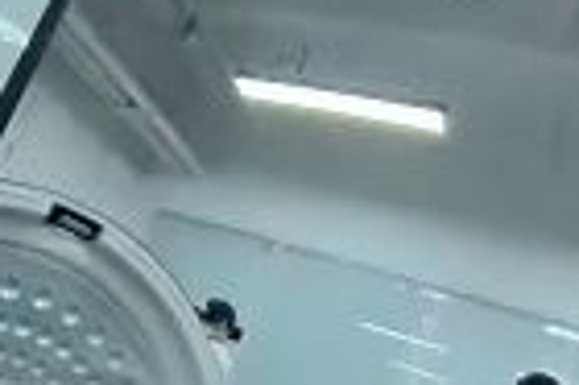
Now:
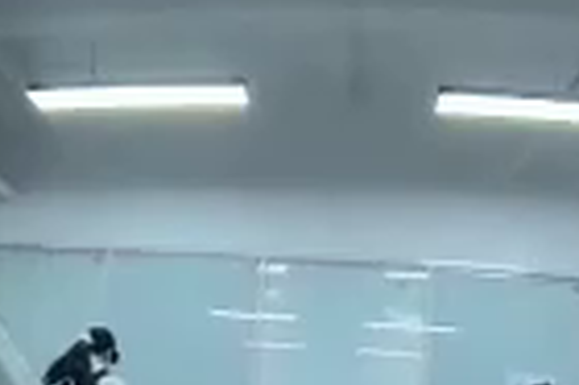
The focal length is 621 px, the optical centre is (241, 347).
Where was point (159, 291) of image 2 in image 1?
[317, 292]
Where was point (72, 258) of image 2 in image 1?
[243, 242]
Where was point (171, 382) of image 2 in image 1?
[306, 381]
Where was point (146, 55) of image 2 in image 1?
[354, 64]
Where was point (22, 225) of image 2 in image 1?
[204, 202]
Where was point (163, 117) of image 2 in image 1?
[358, 127]
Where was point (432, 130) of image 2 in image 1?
out of view
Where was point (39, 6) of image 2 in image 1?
out of view
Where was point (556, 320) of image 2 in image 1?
out of view
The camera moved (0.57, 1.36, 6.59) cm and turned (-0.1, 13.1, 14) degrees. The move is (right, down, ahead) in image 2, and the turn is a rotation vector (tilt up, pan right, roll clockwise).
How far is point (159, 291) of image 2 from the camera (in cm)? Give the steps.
Same point in image 1: (317, 292)
Lens distortion: small
Corrected for the turn = (317, 292) rotated by (0.1, -13.1, -14) degrees = (160, 291)
Parallax in x = 160 - 159 = 1 px, too small to triangulate
Estimated depth ≈ 415.4 cm
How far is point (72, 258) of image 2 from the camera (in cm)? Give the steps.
Same point in image 1: (243, 242)
Lens distortion: small
Corrected for the turn = (243, 242) rotated by (0.1, -13.1, -14) degrees = (73, 258)
Parallax in x = 73 - 72 = 1 px, too small to triangulate
Estimated depth ≈ 428.0 cm
